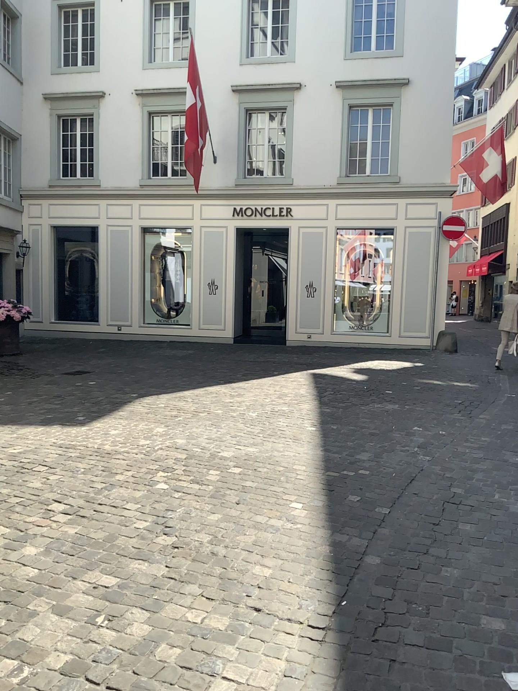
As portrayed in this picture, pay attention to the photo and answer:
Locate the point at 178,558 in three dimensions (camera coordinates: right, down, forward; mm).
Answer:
(-420, 1101, 2947)

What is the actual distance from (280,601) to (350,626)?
1.10ft

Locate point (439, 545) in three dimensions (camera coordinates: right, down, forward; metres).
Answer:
(1.00, 1.12, 3.20)

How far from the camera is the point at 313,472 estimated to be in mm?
4324

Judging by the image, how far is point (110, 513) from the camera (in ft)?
11.4

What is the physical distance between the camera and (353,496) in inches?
153

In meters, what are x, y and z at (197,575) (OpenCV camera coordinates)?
(-0.31, 1.12, 2.80)

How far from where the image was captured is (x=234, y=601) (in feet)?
8.48

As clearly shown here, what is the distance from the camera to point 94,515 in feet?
11.2

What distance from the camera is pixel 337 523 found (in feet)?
11.3

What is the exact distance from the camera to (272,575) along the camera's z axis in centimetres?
283

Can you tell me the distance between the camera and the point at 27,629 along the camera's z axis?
7.69ft

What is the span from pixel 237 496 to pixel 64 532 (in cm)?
111

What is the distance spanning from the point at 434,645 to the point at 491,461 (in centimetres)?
271

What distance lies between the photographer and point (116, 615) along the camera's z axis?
2.45 meters
